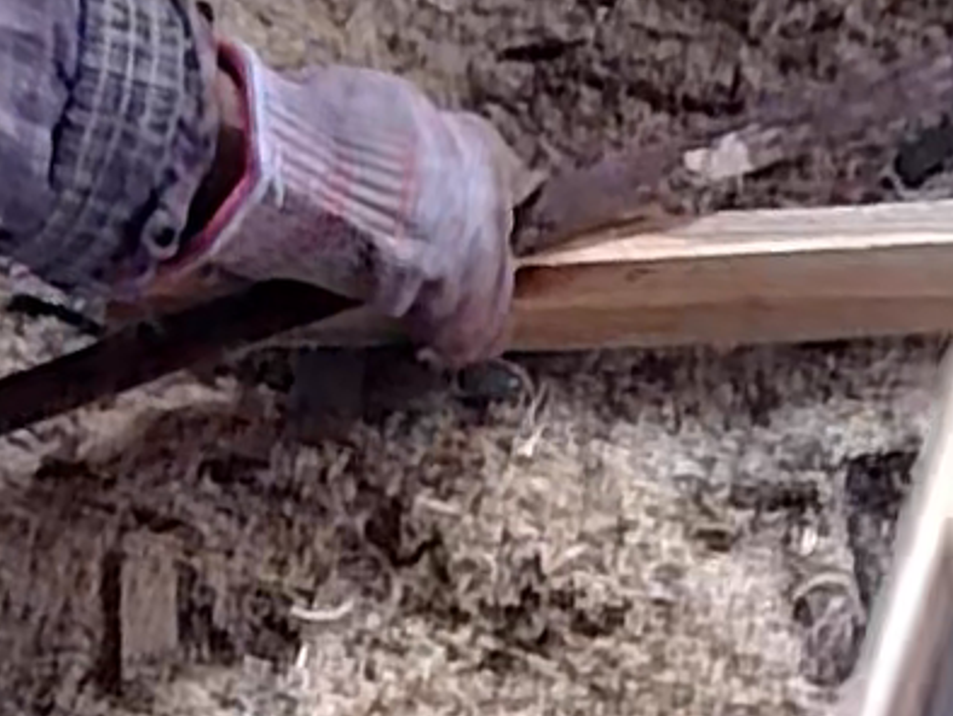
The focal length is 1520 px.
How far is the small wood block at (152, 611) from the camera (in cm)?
44.6
